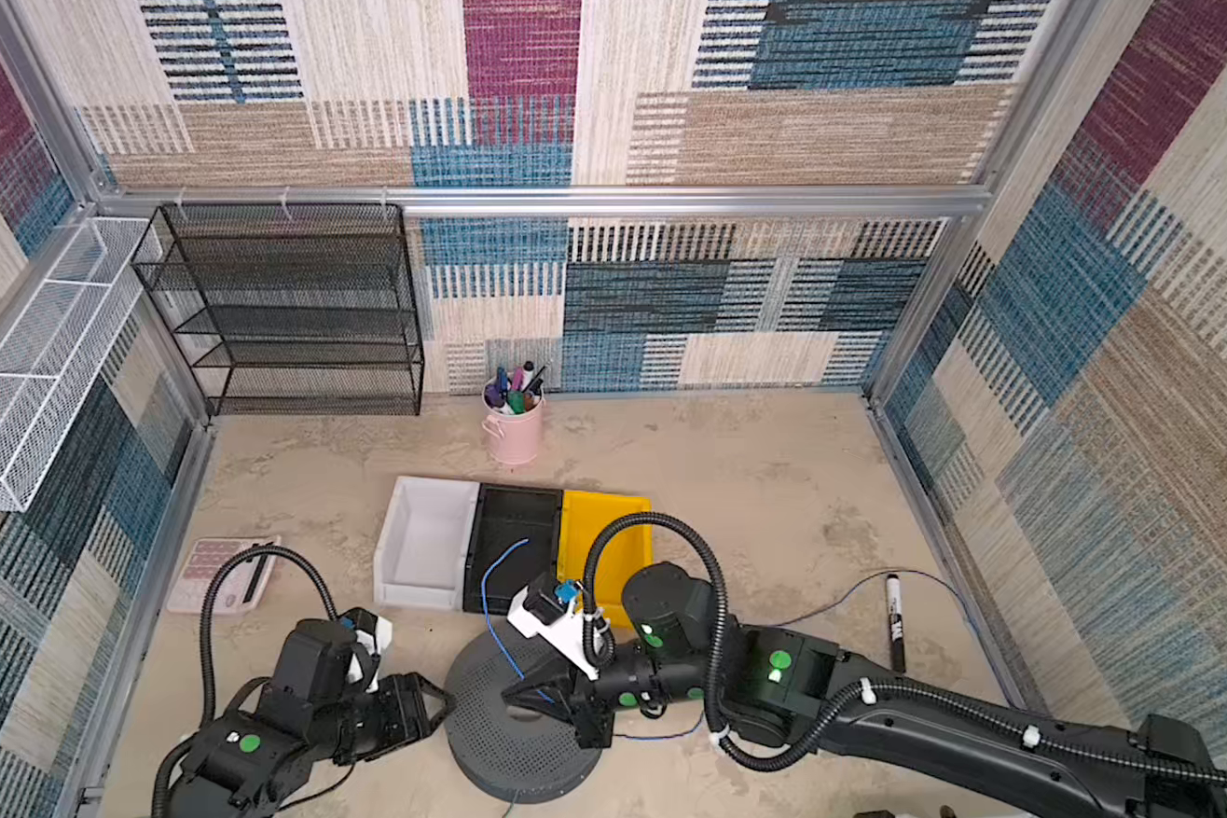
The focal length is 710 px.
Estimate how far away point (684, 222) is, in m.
1.044
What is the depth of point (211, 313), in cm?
109.4
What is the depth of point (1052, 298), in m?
0.879
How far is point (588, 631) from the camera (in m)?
0.591
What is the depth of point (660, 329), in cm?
118.7
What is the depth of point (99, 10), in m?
0.797
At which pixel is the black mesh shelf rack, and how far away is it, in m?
(281, 309), 1.128 m
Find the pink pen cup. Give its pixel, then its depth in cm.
(517, 439), 110.4 cm
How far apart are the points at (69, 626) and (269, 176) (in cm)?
63.7
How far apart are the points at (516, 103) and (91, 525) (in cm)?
78.3
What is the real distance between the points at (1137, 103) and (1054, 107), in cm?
13.1
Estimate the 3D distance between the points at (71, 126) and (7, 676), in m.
0.664
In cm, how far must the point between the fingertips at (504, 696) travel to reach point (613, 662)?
12.2
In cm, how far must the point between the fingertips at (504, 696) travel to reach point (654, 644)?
18.1
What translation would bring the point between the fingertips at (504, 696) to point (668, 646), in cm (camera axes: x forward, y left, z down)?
-11.8, -12.8, -7.7
